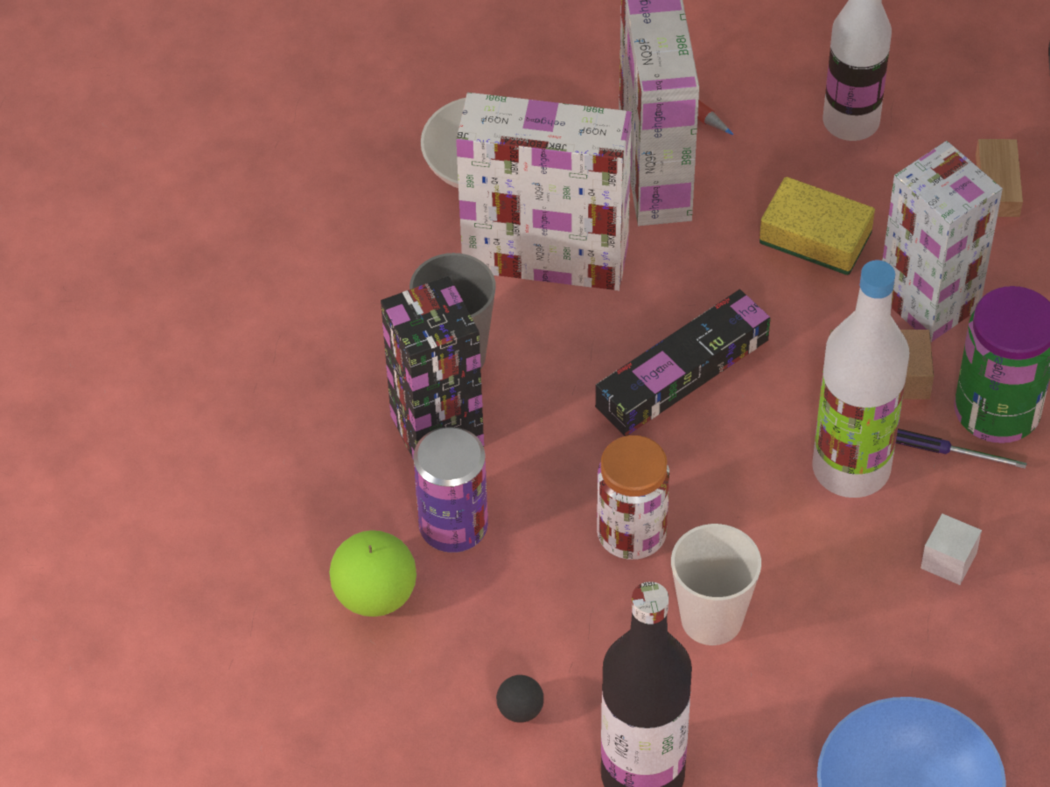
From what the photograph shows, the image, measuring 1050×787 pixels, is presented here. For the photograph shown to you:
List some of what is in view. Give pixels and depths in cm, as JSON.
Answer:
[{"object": "box", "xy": [659, 107], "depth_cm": 284.6}, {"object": "cup", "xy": [714, 581], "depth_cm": 271.8}]

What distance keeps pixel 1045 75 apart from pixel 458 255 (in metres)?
0.706

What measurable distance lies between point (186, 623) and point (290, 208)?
1.651ft

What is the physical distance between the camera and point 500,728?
2.656 meters

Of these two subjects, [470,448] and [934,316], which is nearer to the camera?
[470,448]

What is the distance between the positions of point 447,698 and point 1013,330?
627mm

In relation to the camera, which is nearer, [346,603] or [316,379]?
[346,603]

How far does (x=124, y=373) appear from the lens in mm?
2893

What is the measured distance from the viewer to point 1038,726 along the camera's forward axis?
2.650 m

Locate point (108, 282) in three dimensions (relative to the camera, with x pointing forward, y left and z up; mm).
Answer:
(2960, 423, 113)

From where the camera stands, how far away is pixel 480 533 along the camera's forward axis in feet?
9.052

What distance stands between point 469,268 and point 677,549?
0.377 meters

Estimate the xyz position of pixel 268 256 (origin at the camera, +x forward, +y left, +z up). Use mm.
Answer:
(2976, 262, 140)

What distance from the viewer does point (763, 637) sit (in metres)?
2.708

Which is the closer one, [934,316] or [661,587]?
[661,587]

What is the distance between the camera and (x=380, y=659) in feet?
8.857

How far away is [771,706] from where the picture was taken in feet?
8.744

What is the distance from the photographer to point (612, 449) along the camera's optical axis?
8.808 feet
